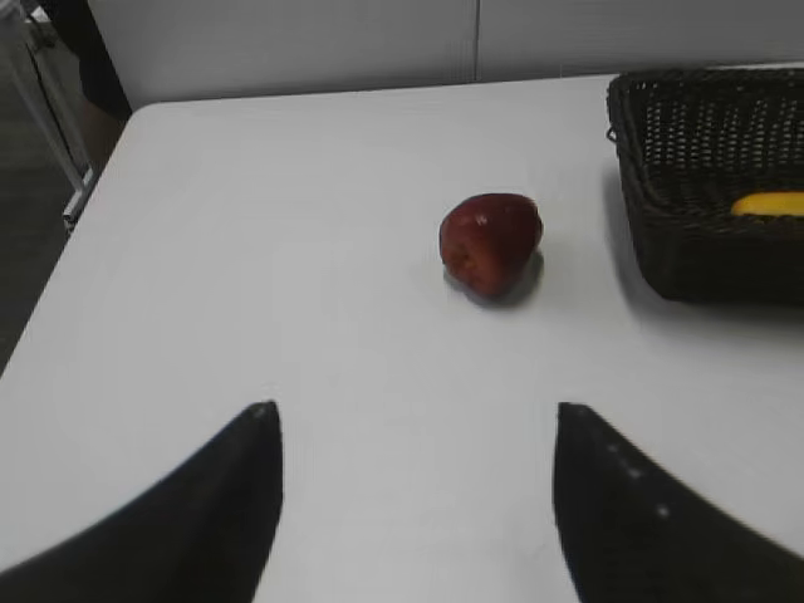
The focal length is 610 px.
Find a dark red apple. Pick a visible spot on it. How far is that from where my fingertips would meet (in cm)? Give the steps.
Where the fingertips would meet: at (416, 450), depth ~ 12.0 cm
Dark red apple: at (490, 243), depth ~ 42.6 cm
Forward = object depth - fingertip depth = 42.6 - 12.0 = 30.6 cm
Right of the fingertips ~ 5.7 cm
Down from the fingertips ~ -6.1 cm
Total distance = sqrt(forward**2 + right**2 + down**2) = sqrt(30.6**2 + 5.7**2 + (-6.1)**2) = 31.7 cm
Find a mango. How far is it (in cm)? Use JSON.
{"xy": [769, 205], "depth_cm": 46.0}
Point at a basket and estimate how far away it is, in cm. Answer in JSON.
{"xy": [704, 251], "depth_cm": 40.5}
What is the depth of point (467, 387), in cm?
42.0
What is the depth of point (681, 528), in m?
0.08
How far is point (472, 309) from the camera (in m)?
0.47
